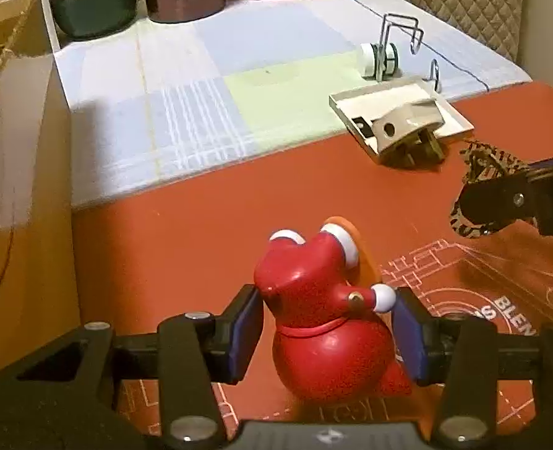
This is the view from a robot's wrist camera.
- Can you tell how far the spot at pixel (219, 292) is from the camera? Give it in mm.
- 253 millimeters
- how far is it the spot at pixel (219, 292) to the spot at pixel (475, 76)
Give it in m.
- 0.323 meters
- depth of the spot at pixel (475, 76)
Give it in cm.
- 40.2 centimeters
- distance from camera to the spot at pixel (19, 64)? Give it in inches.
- 9.0 inches
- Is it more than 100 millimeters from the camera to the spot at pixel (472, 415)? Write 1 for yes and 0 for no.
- 0
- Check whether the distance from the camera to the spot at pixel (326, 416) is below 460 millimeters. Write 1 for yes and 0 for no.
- 1
